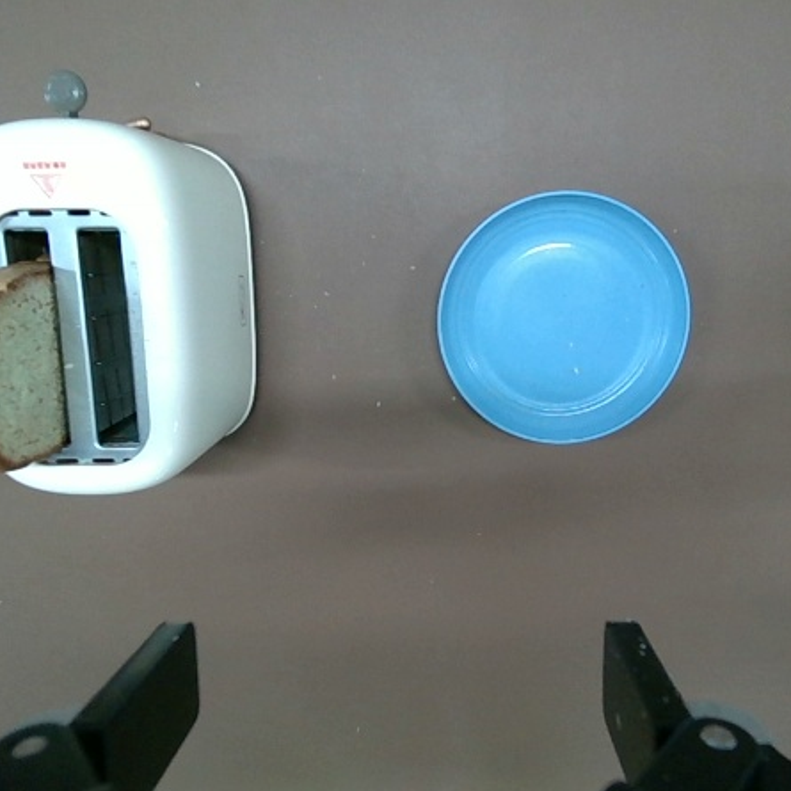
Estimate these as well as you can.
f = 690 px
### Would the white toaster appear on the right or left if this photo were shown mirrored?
right

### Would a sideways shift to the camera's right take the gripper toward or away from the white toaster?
away from

